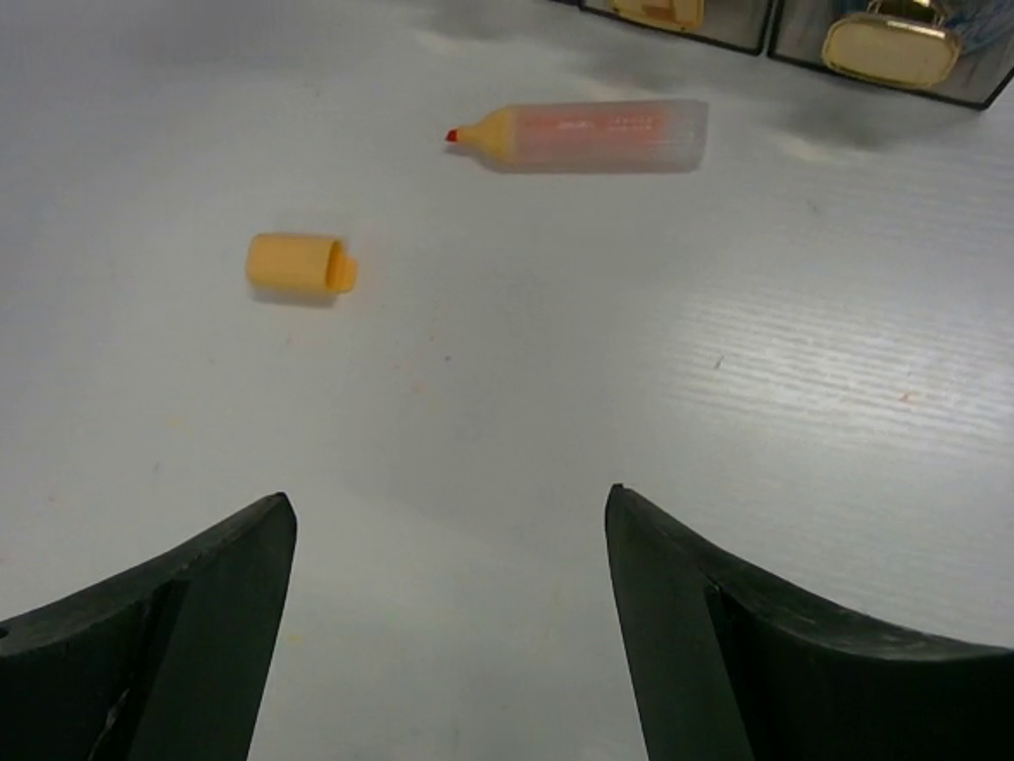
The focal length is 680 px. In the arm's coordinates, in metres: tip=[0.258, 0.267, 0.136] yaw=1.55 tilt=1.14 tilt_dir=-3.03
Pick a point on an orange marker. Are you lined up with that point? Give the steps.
Orange marker: pixel (628, 133)
Going straight down, the gripper lands at: (542, 540)
Offset right in the image: about 0.042 m
Offset up in the image: about 0.148 m
Image right, in the arm's axes = (cos(yaw), sin(yaw)) = (cos(1.55), sin(1.55)) = (0.021, 1.000)
Image up, in the arm's axes = (-sin(yaw), cos(yaw)) = (-1.000, 0.021)
Move = offset right * image right + offset up * image up = 0.042 * (0.021, 1.000) + 0.148 * (-1.000, 0.021) = (-0.147, 0.045) m
Target = tip + move = (0.258, 0.267) + (-0.147, 0.045) = (0.111, 0.312) m
Distance to move = sqrt((-0.147)^2 + 0.045^2) = 0.154 m
Lined up (within 0.02 m)? 0.154 >= 0.02, so no
